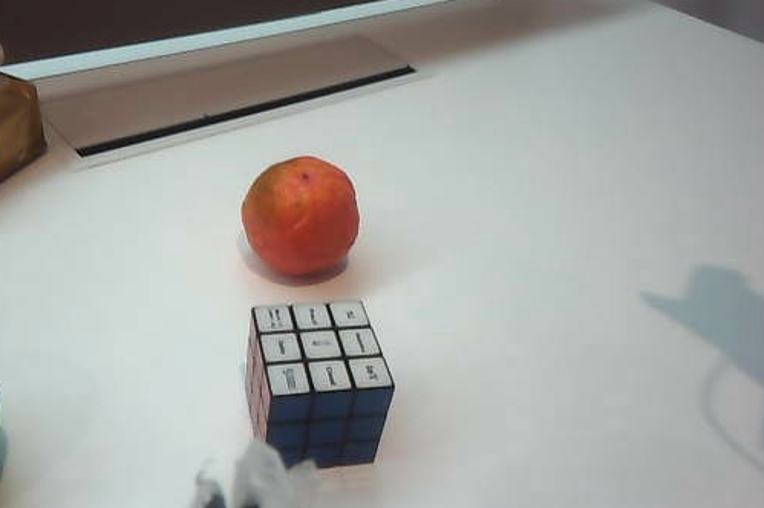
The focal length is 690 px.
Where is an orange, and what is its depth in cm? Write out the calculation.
Location: (300, 211)
Opposite edges: (285, 160), (317, 271)
Size in pixels = sqrt((317 - 285)**2 + (271 - 160)**2) = 116 px
Physical size ~ 7.0 cm
Distance = focal length * physical size / size in pixels = 690 * 7.0 / 116 = 41.6 cm
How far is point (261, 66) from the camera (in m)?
0.689
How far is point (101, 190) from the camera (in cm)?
49.8
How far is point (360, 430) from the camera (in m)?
0.324
